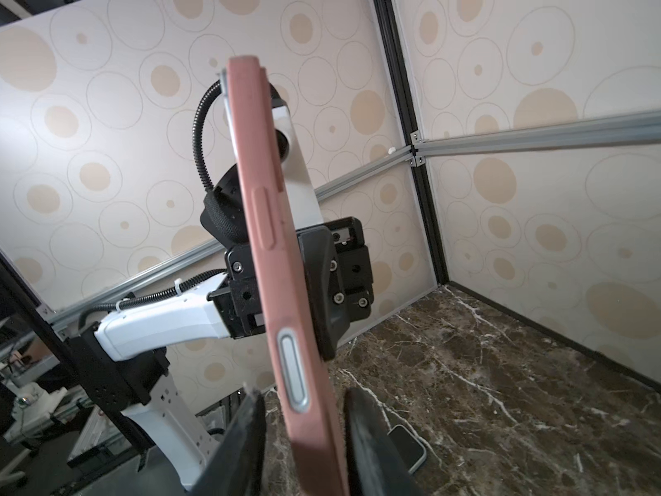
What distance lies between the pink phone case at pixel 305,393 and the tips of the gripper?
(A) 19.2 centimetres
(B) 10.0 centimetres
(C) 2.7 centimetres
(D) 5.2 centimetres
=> (C) 2.7 centimetres
